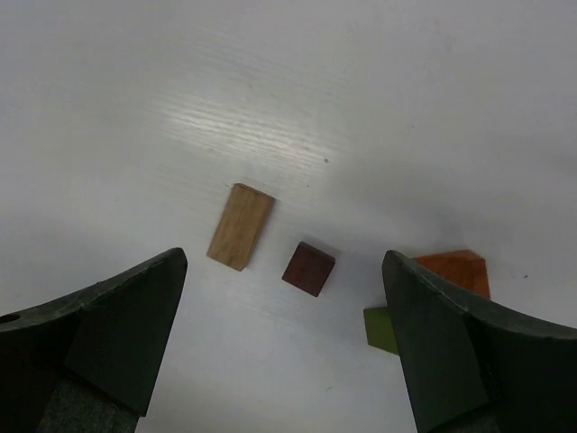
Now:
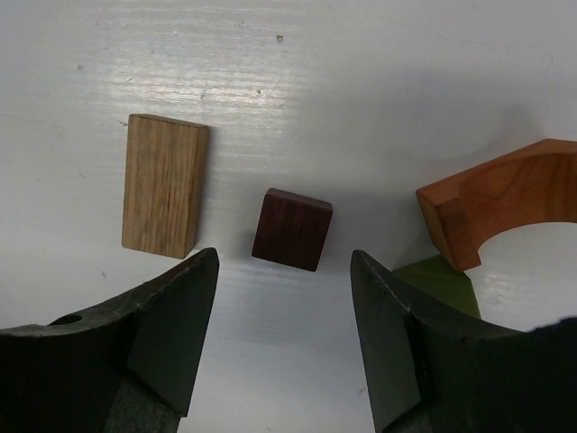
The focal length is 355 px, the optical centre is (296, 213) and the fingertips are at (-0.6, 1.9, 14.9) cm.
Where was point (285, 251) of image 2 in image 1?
[302, 280]
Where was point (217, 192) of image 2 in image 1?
[270, 237]
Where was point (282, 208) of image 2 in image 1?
[305, 254]
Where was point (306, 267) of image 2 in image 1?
[312, 293]
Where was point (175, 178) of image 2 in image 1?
[249, 223]
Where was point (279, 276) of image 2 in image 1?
[294, 296]
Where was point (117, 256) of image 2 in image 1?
[198, 260]
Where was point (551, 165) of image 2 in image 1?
[461, 265]
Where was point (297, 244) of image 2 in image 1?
[310, 277]
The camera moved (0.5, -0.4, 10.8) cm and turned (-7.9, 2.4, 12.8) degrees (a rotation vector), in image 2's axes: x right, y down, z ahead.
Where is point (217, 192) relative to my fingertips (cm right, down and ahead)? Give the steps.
Same point in image 1: (270, 237)
Lens distortion: small
Without the rotation = (270, 237) rotated by (7.9, -2.4, -12.8) degrees = (256, 195)
Disparity in x = 256 - 217 = 39 px
Pixels from centre = 256 - 296 = -40 px
Depth = (focal length * move right - pixels from centre * move ahead) / disparity = (355 * 0.5 - (-40) * 10.8) / 39 = (177.5 - (-432)) / 39 = 609.5 / 39 = 15.6 cm
Right of the camera = (x - centre x) * depth / focal length = (217 - 296) * 15.6 / 355 = -3.5 cm
Down from the camera = (y - centre y) * depth / focal length = (192 - 213) * 15.6 / 355 = -0.9 cm
From the fingertips = (right, down, depth) - fingertips = (-3.5, -0.9, 15.6) - (-0.6, 1.9, 14.9) = (-2.9, -2.8, 0.7) cm
Between the fingers? no
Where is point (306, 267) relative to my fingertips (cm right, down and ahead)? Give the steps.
Same point in image 1: (312, 293)
Lens distortion: small
Without the rotation = (312, 293) rotated by (7.9, -2.4, -12.8) degrees = (309, 239)
Disparity in y = 239 - 267 = -28 px
Pixels from centre = 239 - 213 = 26 px
Depth = (focal length * move down - pixels from centre * move ahead) / disparity = (355 * (-0.4) - 26 * 10.8) / (-28) = (-142 - 280.8) / (-28) = -422.8 / (-28) = 15.1 cm
Right of the camera = (x - centre x) * depth / focal length = (306 - 296) * 15.1 / 355 = 0.4 cm
Down from the camera = (y - centre y) * depth / focal length = (267 - 213) * 15.1 / 355 = 2.3 cm
From the fingertips = (right, down, depth) - fingertips = (0.4, 2.3, 15.1) - (-0.6, 1.9, 14.9) = (1.0, 0.4, 0.2) cm
Between the fingers? yes
